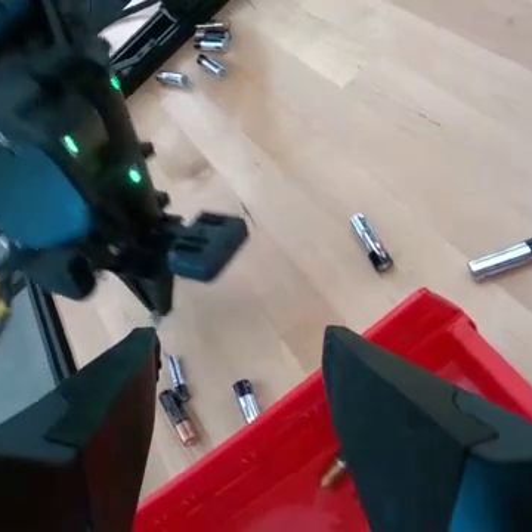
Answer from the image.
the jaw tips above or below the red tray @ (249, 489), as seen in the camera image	above
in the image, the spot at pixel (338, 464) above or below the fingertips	below
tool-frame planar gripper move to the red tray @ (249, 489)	right: 2.1 centimeters; down: 20.1 centimeters
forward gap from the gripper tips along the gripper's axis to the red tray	15.3 centimeters
